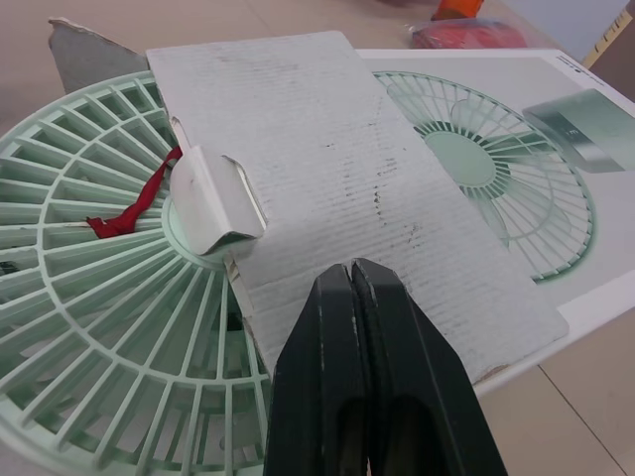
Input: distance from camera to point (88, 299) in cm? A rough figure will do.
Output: 10
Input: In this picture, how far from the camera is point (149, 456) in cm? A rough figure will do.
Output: 9
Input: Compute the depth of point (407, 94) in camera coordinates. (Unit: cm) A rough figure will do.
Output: 16
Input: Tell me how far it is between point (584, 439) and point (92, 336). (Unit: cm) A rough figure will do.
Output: 22
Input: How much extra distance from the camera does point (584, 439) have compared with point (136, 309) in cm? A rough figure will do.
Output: 8
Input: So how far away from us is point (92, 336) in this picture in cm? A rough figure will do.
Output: 10
